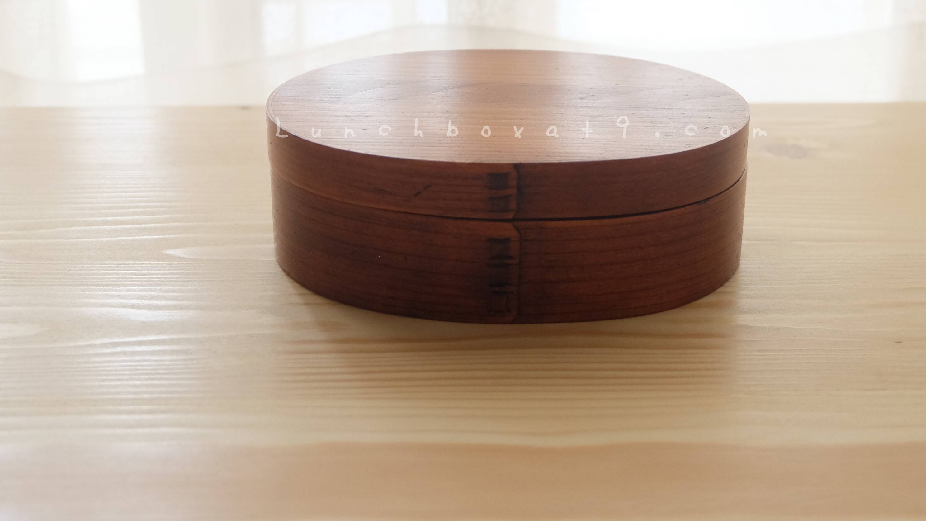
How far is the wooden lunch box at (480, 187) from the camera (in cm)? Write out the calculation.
Endpoints: (269, 178), (744, 178)
True size: about 18.0 cm
Size in the image = 744 - 269 = 475 px
Focal length: about 1270 px
Distance from the camera = focal length * true size / size in the image = 1270 * 18.0 / 475 = 48.1 cm
